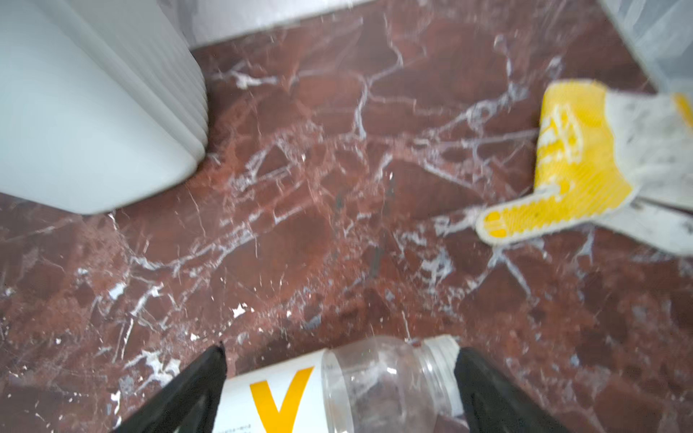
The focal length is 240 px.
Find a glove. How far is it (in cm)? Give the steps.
Location: (614, 146)
Endpoints: (585, 222), (592, 81)
Size in the image = sqrt((592 - 585)^2 + (222 - 81)^2) = 141 px
Physical size ≈ 11.7 cm
Depth = focal length * physical size / size in the image = 240 * 11.7 / 141 = 19.9 cm
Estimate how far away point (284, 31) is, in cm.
36.8
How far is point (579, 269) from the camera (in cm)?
18.8
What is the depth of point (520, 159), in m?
0.23
